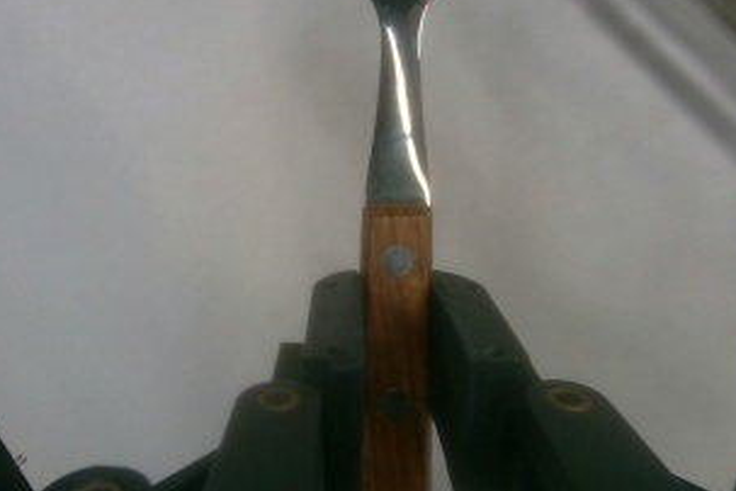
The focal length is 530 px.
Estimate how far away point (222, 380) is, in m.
0.146
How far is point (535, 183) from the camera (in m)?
0.146
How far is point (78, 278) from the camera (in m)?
0.152
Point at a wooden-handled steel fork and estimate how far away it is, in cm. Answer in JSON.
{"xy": [397, 288], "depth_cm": 8.3}
